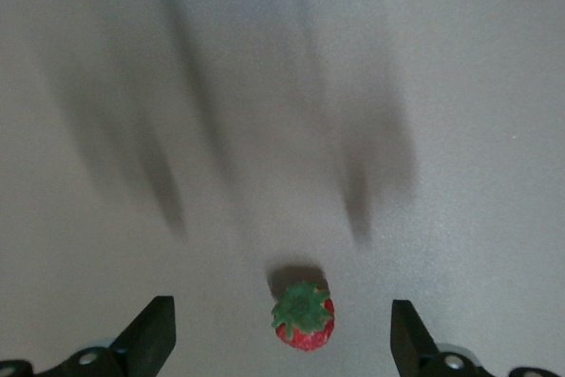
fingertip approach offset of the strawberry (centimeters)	2
